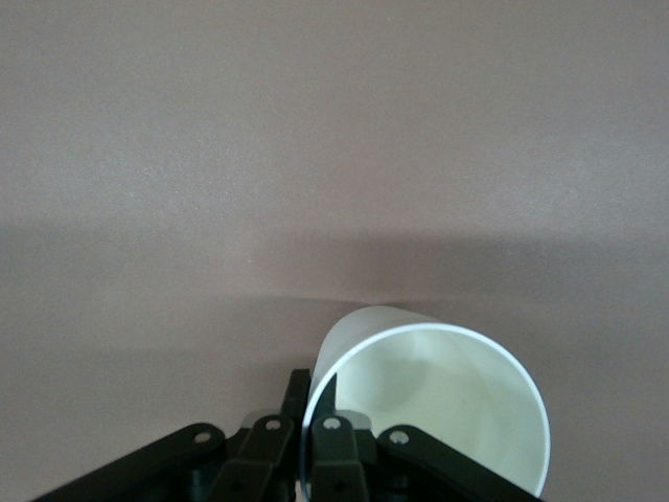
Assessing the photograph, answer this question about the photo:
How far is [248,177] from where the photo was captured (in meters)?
0.20

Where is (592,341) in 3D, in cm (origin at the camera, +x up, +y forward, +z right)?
(-4.6, 21.4, 13.5)

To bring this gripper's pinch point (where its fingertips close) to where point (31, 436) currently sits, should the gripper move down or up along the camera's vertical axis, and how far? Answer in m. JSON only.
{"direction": "down", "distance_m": 0.032}

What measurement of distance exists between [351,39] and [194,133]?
0.09 metres

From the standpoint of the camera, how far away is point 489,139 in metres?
0.20

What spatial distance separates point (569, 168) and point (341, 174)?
11.7 cm

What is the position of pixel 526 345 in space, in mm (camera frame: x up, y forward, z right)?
(-48, 213, 100)

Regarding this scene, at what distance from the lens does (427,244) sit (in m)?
0.21

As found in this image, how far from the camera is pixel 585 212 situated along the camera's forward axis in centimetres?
20.8

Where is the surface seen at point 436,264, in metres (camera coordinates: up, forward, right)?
(-0.004, 0.208, 0.051)

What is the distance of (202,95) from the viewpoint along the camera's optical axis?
0.20 metres

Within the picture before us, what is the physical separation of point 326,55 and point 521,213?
4.98 inches

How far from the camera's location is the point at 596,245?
0.689 ft

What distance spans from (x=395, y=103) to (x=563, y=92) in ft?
0.28

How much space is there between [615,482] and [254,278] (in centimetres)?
22.5

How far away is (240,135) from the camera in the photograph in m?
0.20

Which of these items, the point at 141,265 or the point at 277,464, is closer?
the point at 277,464

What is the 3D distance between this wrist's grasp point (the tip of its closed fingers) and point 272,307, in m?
0.06

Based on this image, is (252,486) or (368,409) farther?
(368,409)

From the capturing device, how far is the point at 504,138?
0.20 meters

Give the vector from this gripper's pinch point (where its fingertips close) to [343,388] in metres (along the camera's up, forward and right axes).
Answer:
(-0.007, 0.048, 0.013)

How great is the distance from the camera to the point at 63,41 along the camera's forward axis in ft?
0.64

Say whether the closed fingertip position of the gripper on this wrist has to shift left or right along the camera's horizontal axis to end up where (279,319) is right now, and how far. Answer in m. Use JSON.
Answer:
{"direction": "left", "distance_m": 0.020}

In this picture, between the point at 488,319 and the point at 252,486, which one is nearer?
the point at 252,486

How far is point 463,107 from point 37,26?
212 mm
